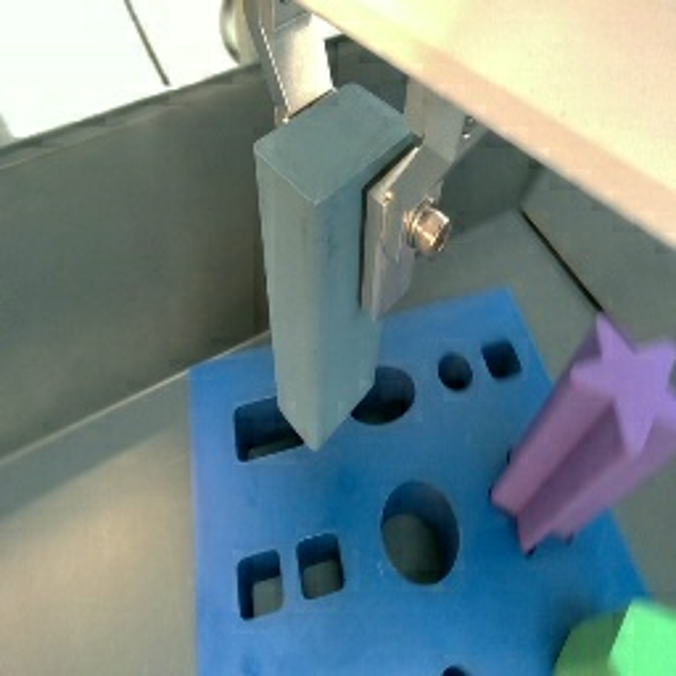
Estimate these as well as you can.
distance camera to the spot at pixel (534, 207):
394 mm
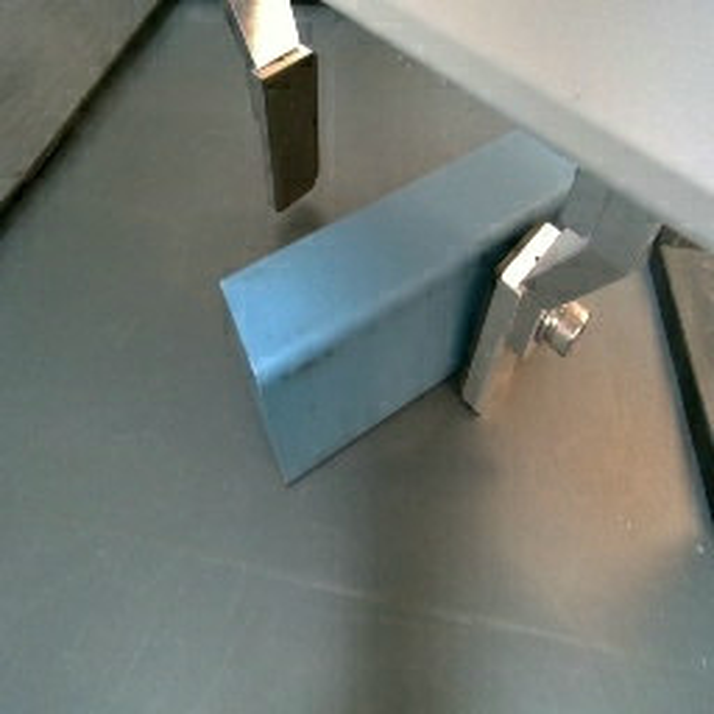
distance camera to the spot at pixel (68, 570):
113 mm
